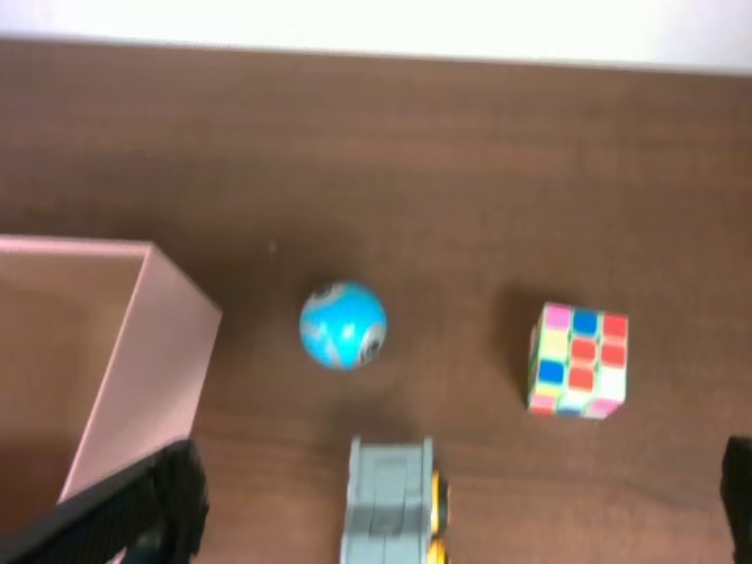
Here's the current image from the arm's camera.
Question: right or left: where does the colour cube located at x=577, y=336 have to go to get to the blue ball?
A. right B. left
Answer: B

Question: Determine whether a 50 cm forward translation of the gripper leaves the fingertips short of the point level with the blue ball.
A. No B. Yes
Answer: A

